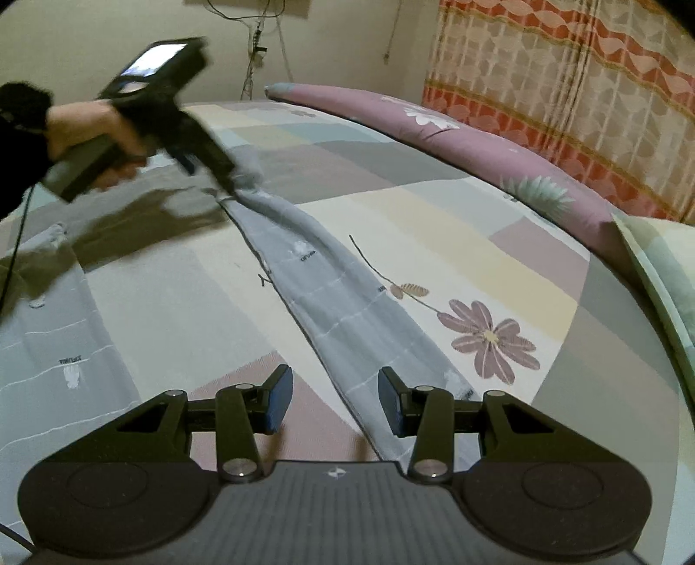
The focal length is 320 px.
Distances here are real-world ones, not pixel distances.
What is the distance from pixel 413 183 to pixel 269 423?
0.55m

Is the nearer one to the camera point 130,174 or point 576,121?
point 130,174

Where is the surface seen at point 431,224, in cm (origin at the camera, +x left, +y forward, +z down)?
(-13.2, 44.0, -10.6)

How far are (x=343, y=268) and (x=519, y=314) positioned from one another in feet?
0.67

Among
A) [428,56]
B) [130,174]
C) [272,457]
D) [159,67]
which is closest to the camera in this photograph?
[272,457]

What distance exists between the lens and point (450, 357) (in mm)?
256

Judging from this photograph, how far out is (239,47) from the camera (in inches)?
53.13

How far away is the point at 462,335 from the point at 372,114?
840 mm

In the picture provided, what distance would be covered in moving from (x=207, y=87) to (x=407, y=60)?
5.722ft

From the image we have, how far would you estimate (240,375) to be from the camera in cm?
20.5

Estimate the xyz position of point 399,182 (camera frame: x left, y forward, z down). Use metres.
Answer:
(-0.108, 0.547, -0.208)

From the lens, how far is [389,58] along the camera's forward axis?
2.05 m

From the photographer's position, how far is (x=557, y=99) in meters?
1.50

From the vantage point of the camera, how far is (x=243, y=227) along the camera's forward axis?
1.098ft

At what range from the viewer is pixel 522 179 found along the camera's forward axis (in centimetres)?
64.0

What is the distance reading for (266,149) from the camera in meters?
0.56

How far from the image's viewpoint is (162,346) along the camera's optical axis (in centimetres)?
20.6

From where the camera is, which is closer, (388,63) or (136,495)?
(136,495)

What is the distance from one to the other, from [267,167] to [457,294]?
0.36 m

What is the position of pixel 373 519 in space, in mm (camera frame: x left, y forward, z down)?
(-5, 42, 35)

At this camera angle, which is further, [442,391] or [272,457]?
[272,457]

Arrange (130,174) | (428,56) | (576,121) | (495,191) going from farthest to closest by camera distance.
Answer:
(428,56) > (576,121) > (495,191) > (130,174)

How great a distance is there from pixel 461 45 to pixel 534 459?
9.034 ft
